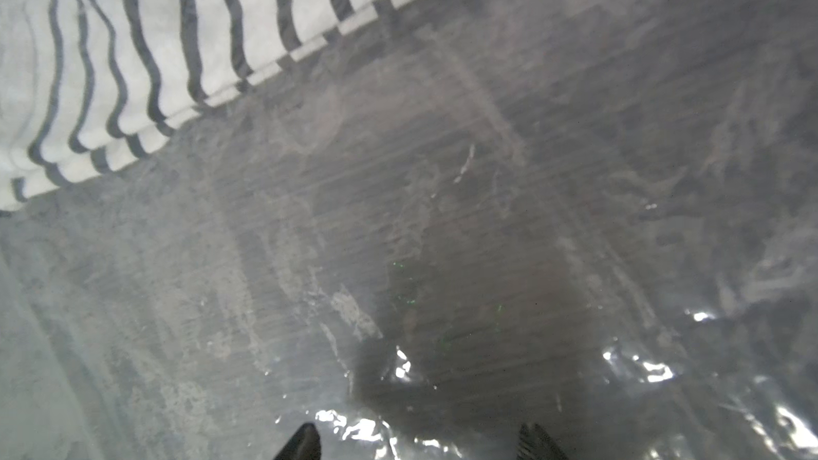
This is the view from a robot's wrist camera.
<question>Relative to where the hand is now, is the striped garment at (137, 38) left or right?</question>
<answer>In the photo, the striped garment at (137, 38) is found to the left of the gripper.</answer>
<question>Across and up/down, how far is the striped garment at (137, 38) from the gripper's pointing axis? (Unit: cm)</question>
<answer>To center the striped garment at (137, 38) on the tool axis, the gripper moves 11.1 centimeters to the left and 9.4 centimeters up.</answer>
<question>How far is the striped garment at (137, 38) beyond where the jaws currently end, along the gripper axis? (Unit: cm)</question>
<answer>In the gripper's forward direction, the gap from the tips to the striped garment at (137, 38) measures 8.5 centimeters.</answer>
